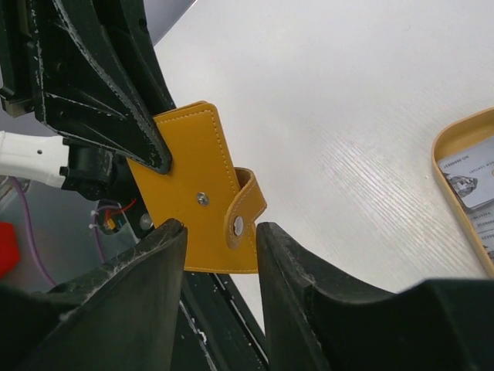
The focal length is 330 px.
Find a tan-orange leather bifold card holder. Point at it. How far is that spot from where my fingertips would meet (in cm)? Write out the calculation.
Where the fingertips would meet: at (220, 225), depth ~ 14.9 cm
Tan-orange leather bifold card holder: at (207, 195), depth ~ 19.0 cm
Ahead = object depth - fingertip depth = 19.0 - 14.9 = 4.1 cm
Right of the fingertips ~ -0.8 cm
Down from the fingertips ~ -1.2 cm
Distance = sqrt(ahead**2 + right**2 + down**2) = sqrt(4.1**2 + (-0.8)**2 + (-1.2)**2) = 4.3 cm
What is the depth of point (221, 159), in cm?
17.6
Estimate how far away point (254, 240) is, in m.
0.191
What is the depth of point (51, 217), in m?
0.713
